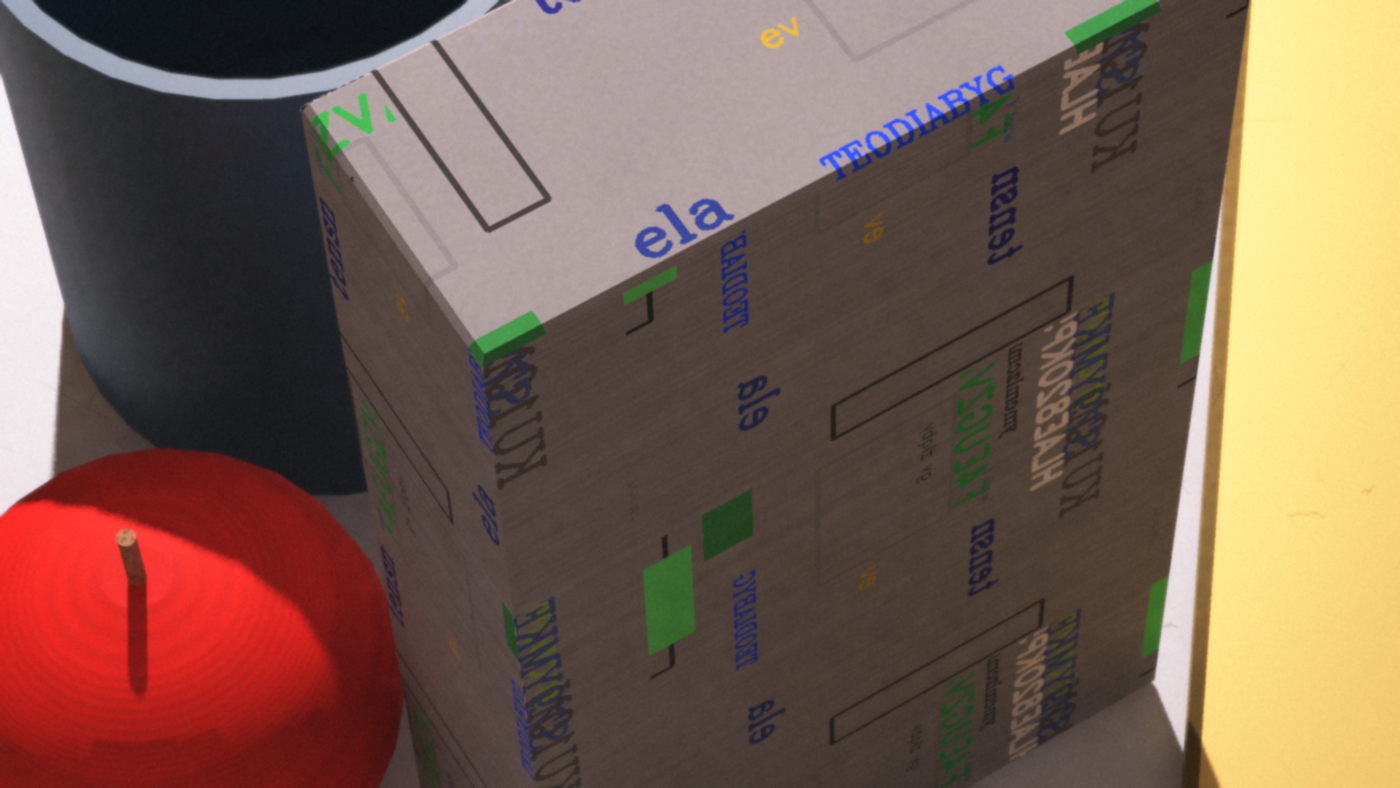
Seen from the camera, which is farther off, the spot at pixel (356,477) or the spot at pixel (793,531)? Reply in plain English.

Of the spot at pixel (356,477) and the spot at pixel (793,531), the one with the larger depth is the spot at pixel (356,477).

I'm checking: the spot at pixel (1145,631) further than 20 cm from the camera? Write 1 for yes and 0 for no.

1

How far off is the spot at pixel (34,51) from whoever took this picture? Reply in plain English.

From the lens, the spot at pixel (34,51) is about 55 cm away.

